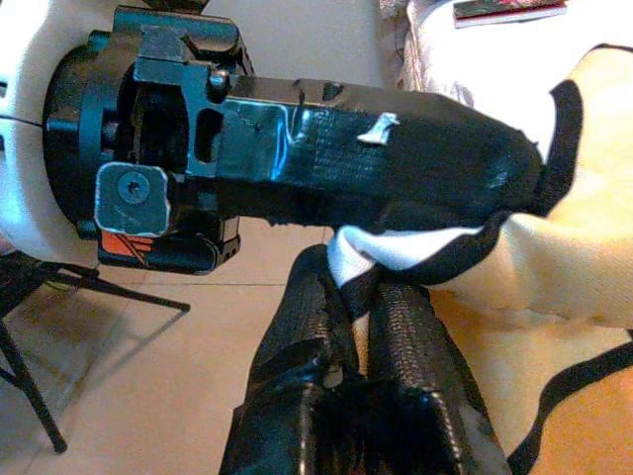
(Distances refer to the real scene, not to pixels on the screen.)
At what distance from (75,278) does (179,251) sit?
2.900ft

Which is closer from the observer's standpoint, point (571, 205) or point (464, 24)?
point (571, 205)

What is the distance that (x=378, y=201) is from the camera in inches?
2.78

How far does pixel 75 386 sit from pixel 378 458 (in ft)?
3.334

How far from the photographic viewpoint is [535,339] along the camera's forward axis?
89 millimetres

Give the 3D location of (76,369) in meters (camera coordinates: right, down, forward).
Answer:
(-0.532, 0.303, 0.884)

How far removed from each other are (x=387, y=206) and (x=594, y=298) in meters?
0.042

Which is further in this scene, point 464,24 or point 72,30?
point 464,24

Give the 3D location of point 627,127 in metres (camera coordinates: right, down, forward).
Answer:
(0.063, -0.022, 0.081)

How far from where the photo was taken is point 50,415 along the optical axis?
810 mm

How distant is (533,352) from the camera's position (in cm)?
9.0

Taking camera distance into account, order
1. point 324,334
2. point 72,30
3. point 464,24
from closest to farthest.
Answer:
point 324,334 < point 72,30 < point 464,24

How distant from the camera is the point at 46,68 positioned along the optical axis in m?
0.082

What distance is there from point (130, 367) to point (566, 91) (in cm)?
96.7

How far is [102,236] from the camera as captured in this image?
0.088 metres

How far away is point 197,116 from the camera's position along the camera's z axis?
7.3 centimetres

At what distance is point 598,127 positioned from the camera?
81mm

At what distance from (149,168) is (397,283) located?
0.166ft

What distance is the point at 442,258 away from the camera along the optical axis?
0.231ft

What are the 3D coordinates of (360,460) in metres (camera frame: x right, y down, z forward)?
(0.007, 0.035, 0.061)

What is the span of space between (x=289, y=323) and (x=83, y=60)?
2.83 inches

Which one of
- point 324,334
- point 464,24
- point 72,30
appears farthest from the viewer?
point 464,24
